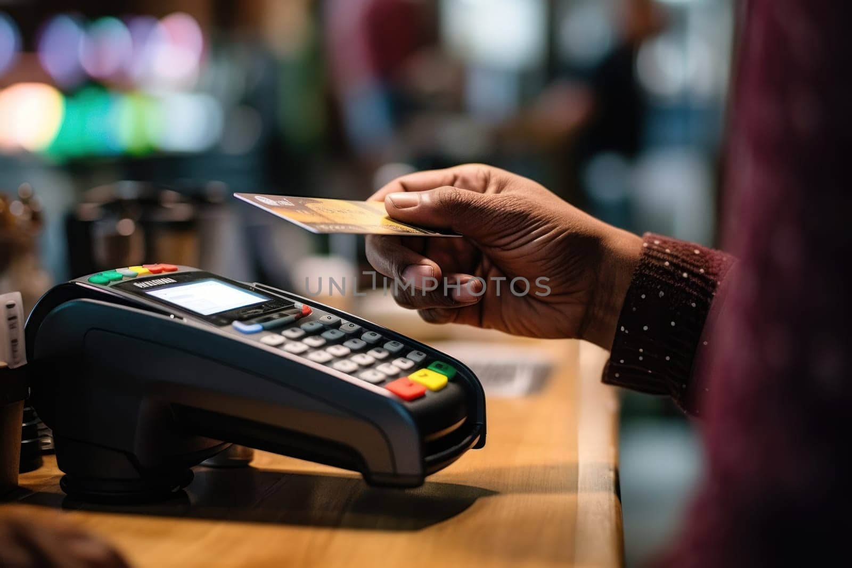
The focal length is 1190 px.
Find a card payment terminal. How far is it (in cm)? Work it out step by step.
Position in the image: (234, 383)
Endpoints: (29, 359), (482, 407)
Size in the image = sqrt((482 - 29)**2 + (407 - 359)**2) = 456 px
True size ~ 15.7 cm
Distance from the camera = focal length * true size / size in the image = 1190 * 15.7 / 456 = 41.0 cm
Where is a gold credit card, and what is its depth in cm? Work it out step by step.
Position in the image: (337, 215)
Endpoints: (234, 195), (460, 236)
Size in the image = sqrt((460 - 234)**2 + (236 - 195)**2) = 230 px
True size ~ 8.6 cm
Distance from the camera = focal length * true size / size in the image = 1190 * 8.6 / 230 = 44.5 cm
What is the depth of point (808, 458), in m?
0.29
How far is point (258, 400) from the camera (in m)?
0.40
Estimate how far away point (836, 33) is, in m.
0.29
